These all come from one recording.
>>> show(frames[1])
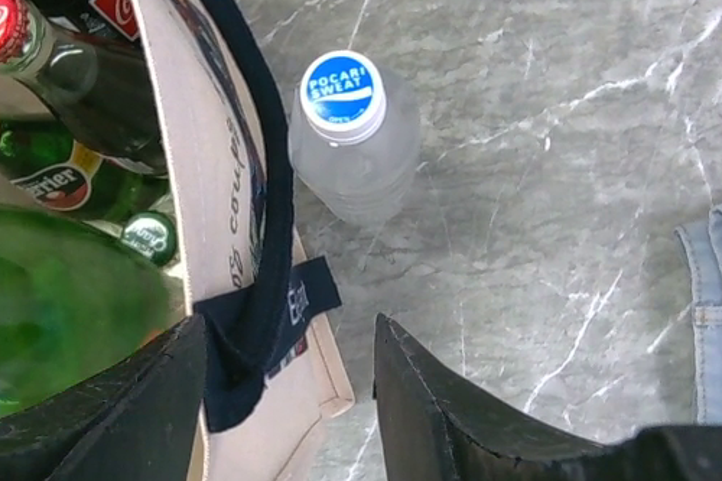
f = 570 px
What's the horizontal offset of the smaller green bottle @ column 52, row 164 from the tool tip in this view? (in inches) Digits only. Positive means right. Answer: -5.1
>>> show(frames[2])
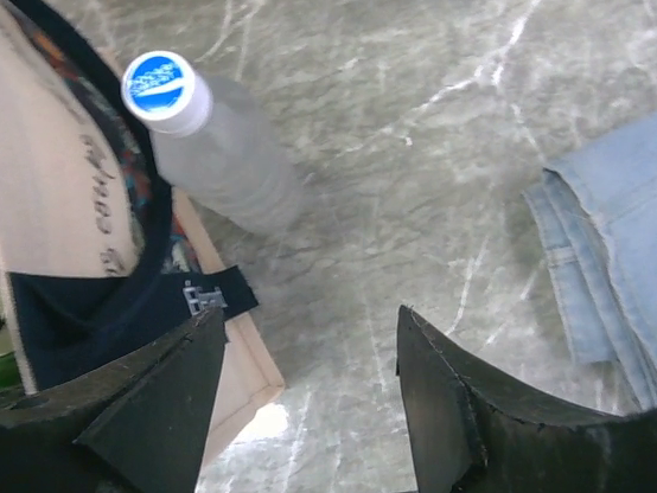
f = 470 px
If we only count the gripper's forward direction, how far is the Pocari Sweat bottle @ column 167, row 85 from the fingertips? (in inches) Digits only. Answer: 3.6
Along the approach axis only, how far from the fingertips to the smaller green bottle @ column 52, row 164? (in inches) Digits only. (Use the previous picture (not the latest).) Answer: 5.9
